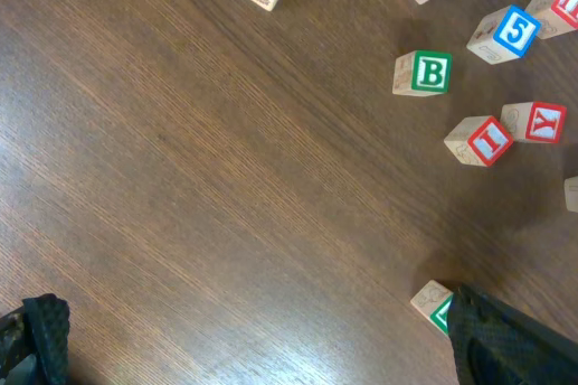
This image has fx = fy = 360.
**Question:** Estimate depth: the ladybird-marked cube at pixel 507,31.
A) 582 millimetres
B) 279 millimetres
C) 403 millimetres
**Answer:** B)

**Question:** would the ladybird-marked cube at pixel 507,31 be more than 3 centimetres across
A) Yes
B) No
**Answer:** A)

